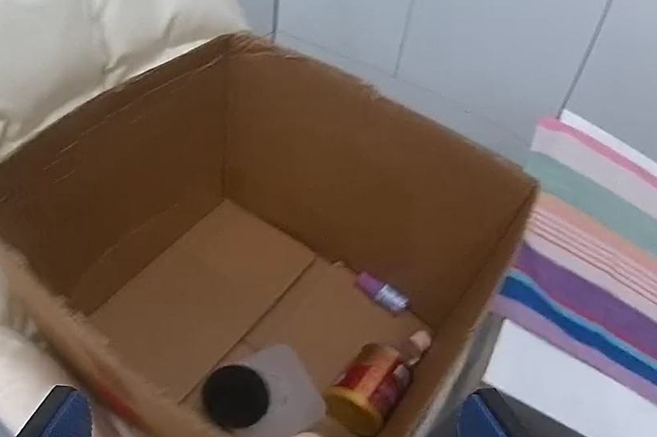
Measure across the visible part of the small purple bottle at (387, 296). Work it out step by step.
Actual size: about 6.2 cm
Endpoints: (356, 276), (406, 309)
Apparent size = sqrt((406 - 356)^2 + (309 - 276)^2) = 60 px
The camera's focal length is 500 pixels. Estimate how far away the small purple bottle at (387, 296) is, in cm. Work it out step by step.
Depth = focal length * actual size / apparent size = 500 * 6.2 / 60 = 51.7 cm
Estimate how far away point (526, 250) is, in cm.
50.4
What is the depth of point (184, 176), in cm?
49.2
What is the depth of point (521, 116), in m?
1.18
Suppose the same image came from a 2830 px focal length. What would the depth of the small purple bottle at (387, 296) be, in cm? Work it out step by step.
Depth = focal length * actual size / apparent size = 2830 * 6.2 / 60 = 292.4 cm
